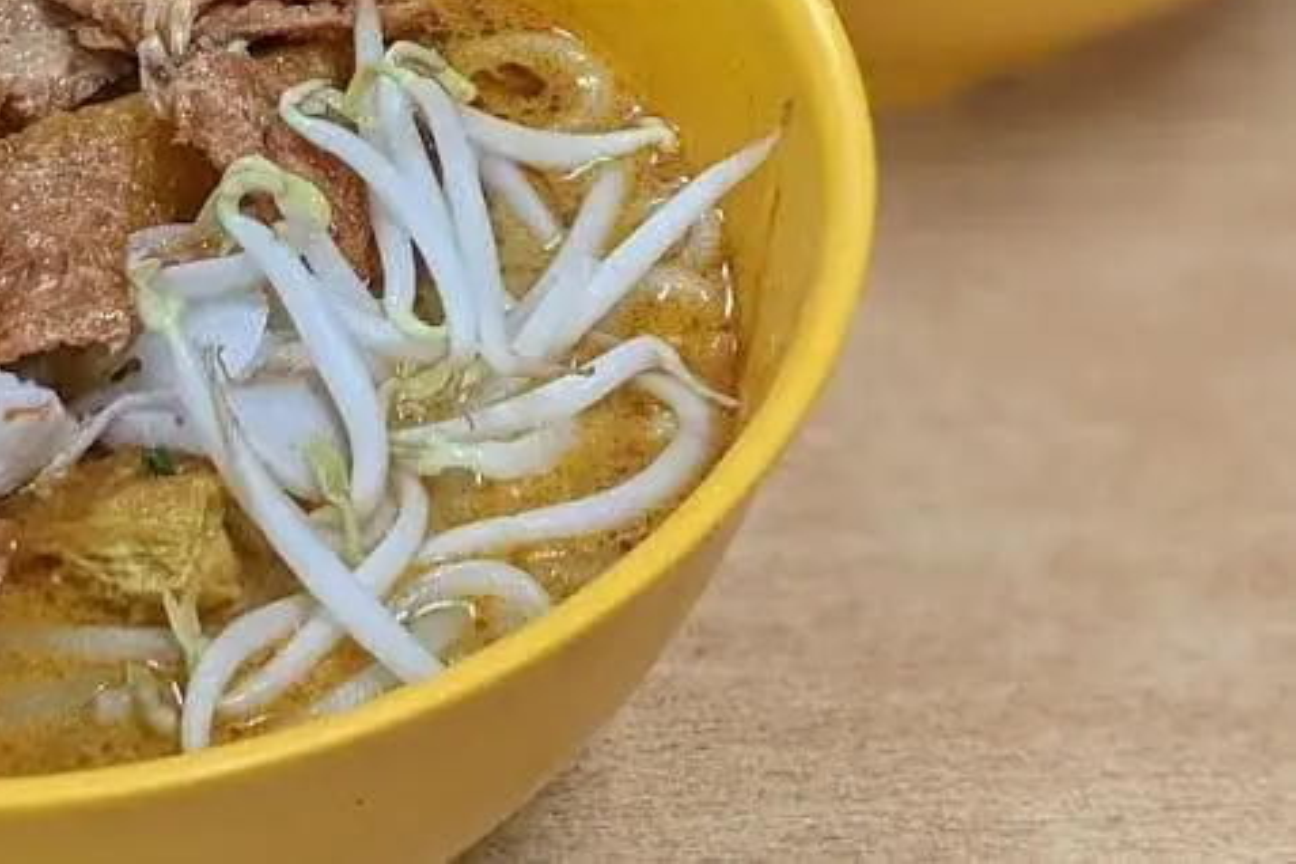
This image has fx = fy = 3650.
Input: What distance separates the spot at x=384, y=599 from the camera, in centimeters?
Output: 38.8
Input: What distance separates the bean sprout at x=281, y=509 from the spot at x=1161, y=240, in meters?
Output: 0.163
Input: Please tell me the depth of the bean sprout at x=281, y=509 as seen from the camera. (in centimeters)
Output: 38.9
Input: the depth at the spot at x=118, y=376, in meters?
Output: 0.399
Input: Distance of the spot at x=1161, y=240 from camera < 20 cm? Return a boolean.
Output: False
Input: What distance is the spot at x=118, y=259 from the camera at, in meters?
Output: 0.401
